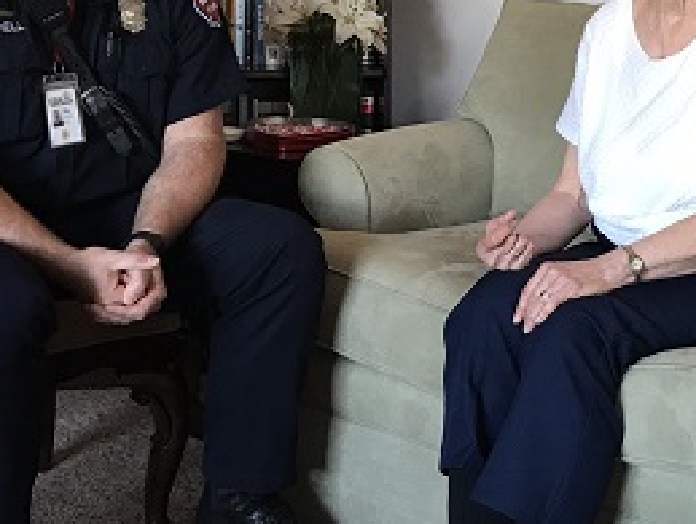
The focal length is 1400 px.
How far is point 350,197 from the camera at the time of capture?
95.6 inches

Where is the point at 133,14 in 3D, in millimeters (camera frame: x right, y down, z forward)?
(-327, -378, 2143)

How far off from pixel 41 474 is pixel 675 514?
1321 millimetres

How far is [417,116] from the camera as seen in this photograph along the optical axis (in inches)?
137

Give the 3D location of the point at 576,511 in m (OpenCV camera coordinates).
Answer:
(0.27, 0.30, 1.67)

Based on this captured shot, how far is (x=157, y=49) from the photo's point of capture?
2.17 m

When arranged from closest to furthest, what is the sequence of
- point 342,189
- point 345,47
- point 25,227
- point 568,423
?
point 568,423
point 25,227
point 342,189
point 345,47

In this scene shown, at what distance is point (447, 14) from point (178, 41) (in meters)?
1.28

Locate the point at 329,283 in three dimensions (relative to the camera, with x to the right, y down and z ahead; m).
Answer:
(-0.03, 0.03, 2.14)

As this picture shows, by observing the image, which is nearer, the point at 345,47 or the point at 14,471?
the point at 14,471

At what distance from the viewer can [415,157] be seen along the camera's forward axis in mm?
2521

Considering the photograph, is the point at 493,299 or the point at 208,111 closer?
the point at 493,299

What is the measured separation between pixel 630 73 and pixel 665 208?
0.68 ft

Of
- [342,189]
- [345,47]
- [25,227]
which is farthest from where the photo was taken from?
[345,47]

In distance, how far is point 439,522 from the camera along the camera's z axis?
2057mm

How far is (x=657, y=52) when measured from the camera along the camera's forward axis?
6.37ft

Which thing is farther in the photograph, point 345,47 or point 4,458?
point 345,47

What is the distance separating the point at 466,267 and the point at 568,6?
2.52 feet

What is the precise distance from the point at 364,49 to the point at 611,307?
1451mm

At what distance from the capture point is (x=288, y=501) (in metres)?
2.30

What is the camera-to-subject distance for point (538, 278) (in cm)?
181

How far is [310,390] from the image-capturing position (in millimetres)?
2241

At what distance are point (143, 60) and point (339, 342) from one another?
527mm
